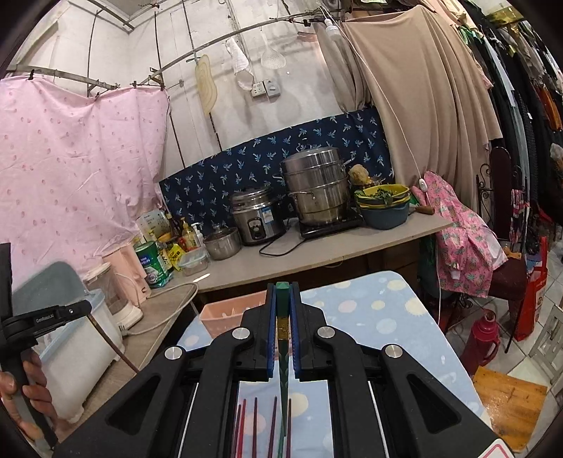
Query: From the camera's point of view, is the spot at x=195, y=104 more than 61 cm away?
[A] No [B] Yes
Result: B
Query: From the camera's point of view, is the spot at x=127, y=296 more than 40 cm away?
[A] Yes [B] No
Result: A
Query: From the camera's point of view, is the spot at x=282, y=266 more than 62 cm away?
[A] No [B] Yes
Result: B
